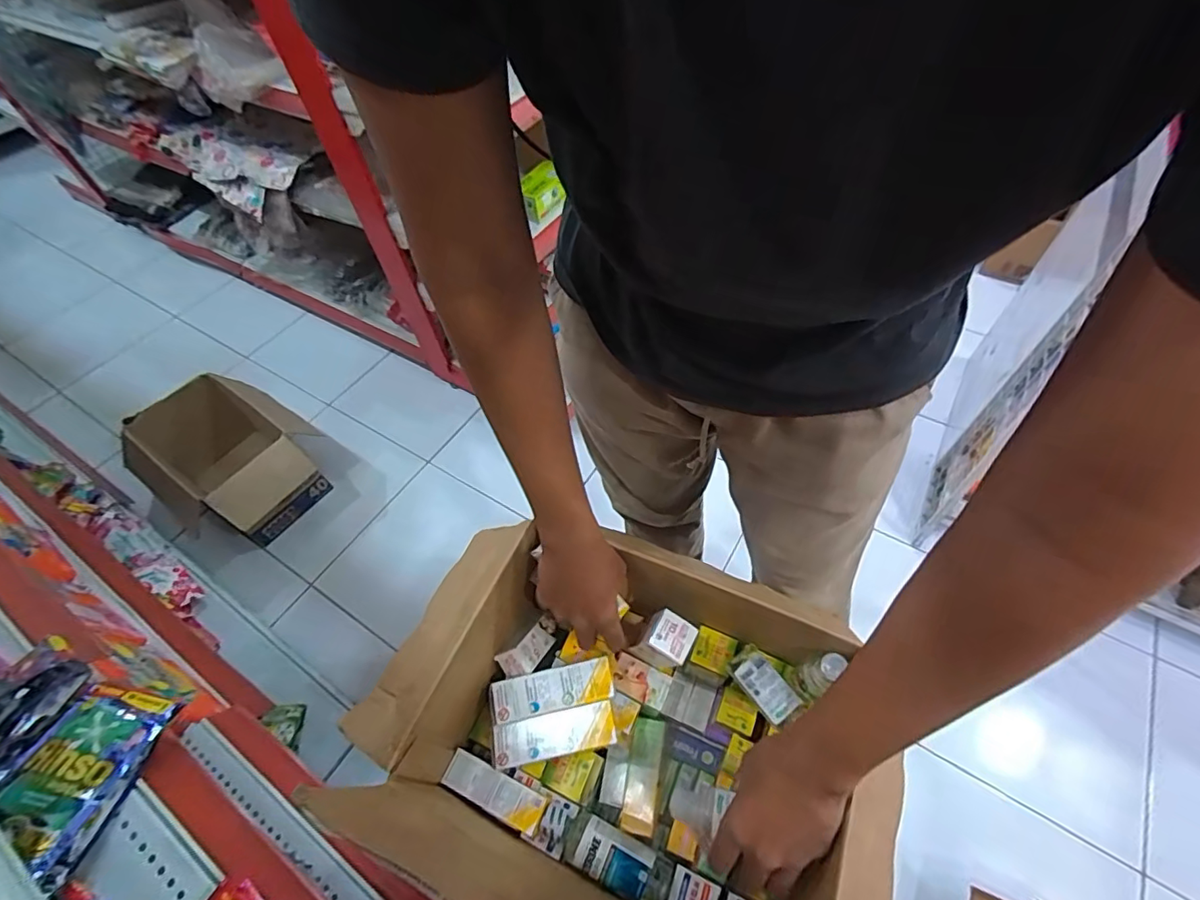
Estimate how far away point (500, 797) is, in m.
0.491
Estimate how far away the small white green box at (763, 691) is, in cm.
52.4
